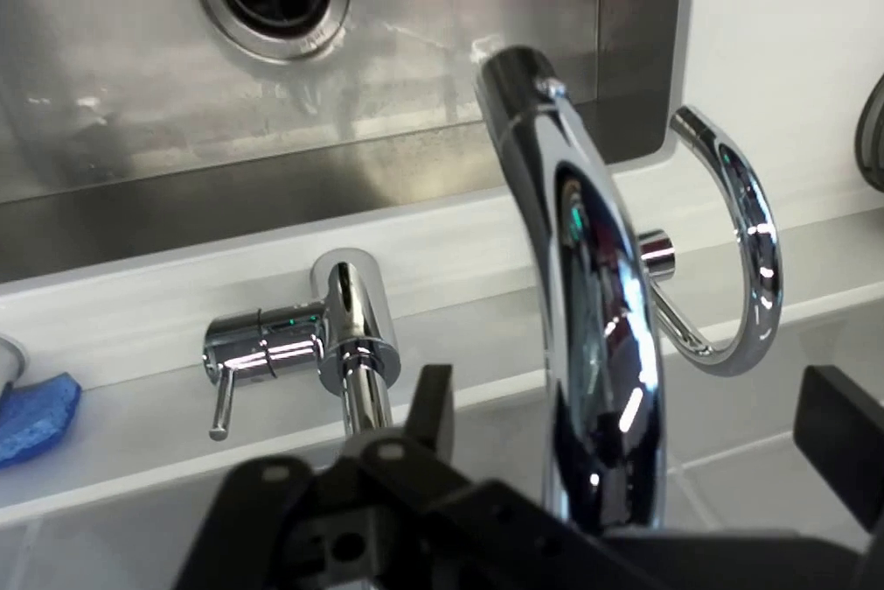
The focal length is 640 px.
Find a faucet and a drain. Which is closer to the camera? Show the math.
Faucet: at (330, 333), depth ≈ 42.2 cm
Drain: at (279, 29), depth ≈ 54.0 cm
Depths: 42.2 < 54.0
Answer: faucet
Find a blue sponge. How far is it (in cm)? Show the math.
Pixel: (34, 412)
Edge pixels: (0, 401), (20, 462)
Apparent size = √((20 − 0)² + (462 − 401)²) = 64 px
Physical size ≈ 4.4 cm
Depth = focal length × physical size ÷ apparent size = 640 × 4.4 ÷ 64 = 44.0 cm
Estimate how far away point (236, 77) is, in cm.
55.1
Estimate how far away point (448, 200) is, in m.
0.50
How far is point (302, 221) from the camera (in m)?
0.51
